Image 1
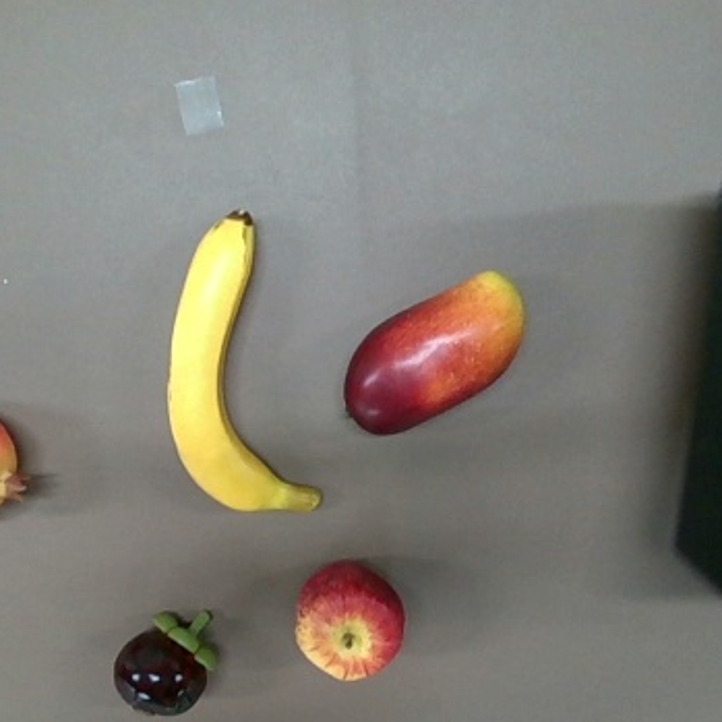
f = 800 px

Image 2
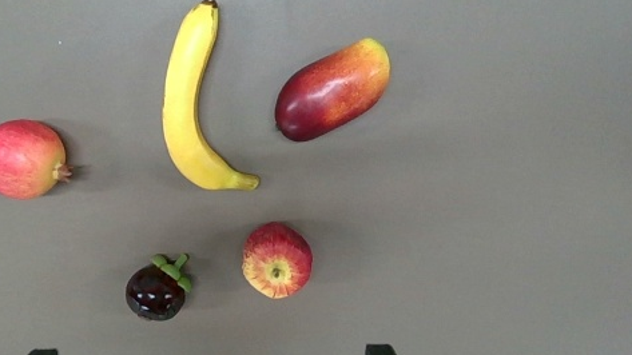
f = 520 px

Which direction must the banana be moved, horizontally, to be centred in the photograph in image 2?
right

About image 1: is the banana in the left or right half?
left

